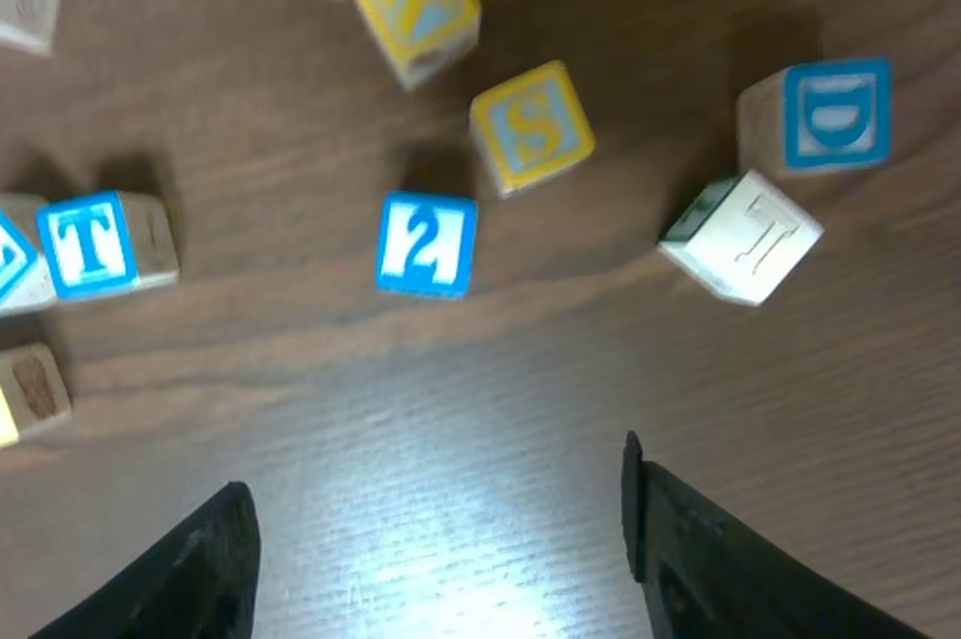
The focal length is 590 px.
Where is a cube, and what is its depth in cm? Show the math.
Pixel: (816, 111)
Opposite edges: (810, 64), (820, 172)
Apparent span = sqrt((820 - 810)^2 + (172 - 64)^2) = 108 px
True span ≈ 3.2 cm
Distance from the camera = focal length * true span / apparent span = 590 * 3.2 / 108 = 17.5 cm
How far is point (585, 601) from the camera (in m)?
0.229
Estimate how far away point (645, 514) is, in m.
0.090
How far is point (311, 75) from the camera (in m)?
0.212
